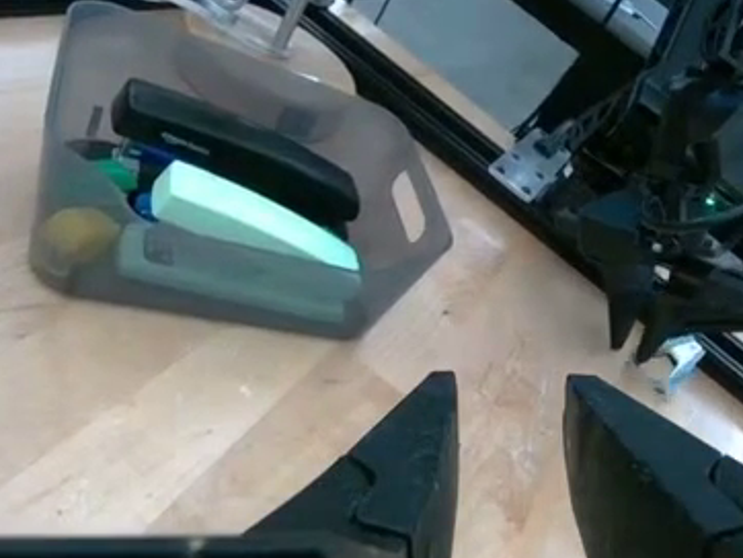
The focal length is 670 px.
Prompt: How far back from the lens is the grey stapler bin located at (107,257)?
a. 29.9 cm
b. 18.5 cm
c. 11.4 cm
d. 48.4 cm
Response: a. 29.9 cm

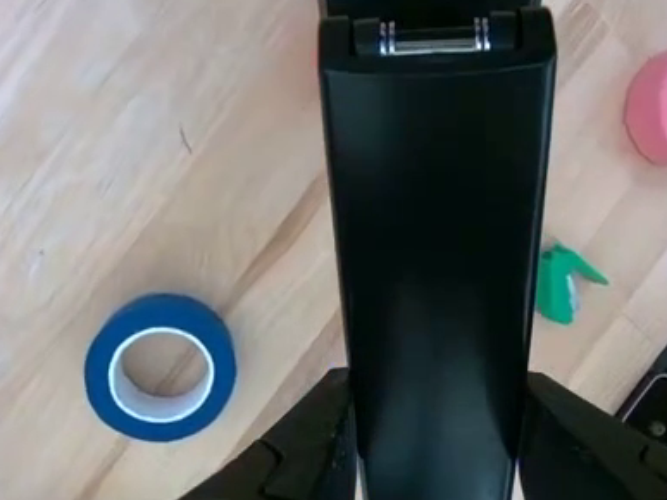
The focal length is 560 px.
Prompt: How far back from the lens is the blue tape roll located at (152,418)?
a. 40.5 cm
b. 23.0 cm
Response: b. 23.0 cm

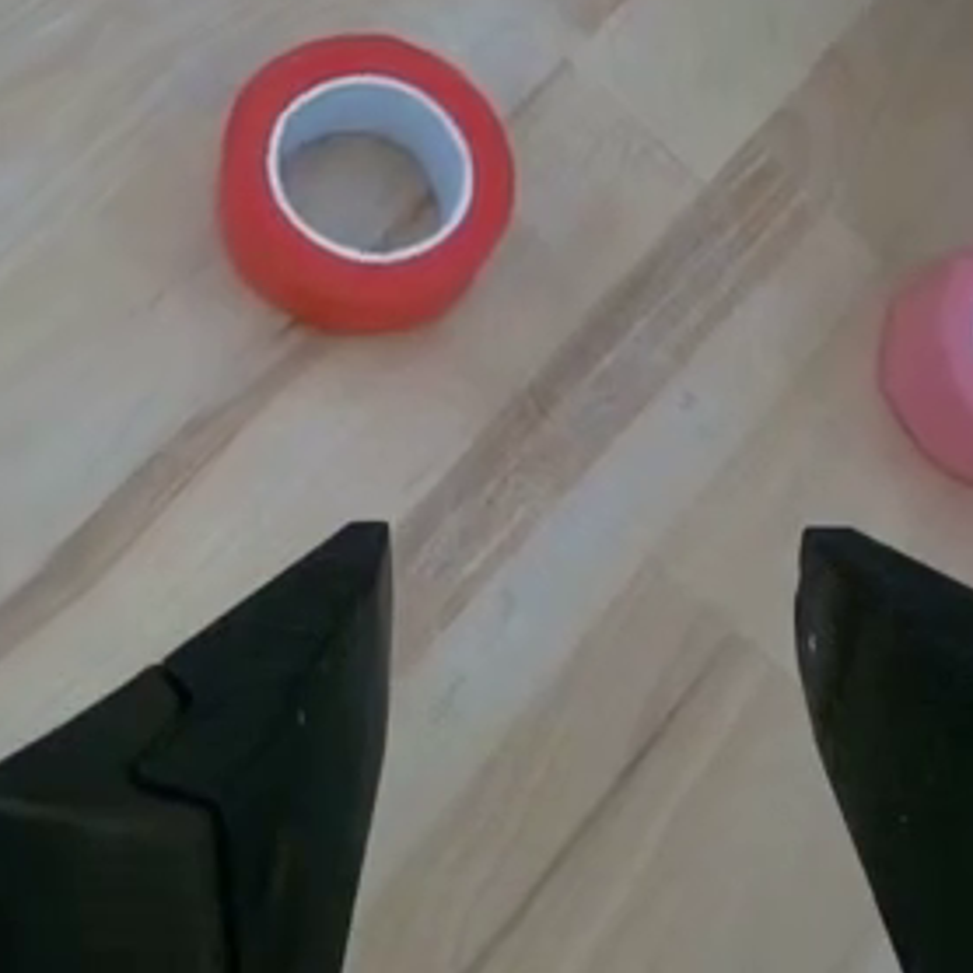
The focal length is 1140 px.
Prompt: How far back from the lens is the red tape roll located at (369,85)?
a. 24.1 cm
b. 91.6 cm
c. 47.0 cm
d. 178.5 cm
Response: a. 24.1 cm

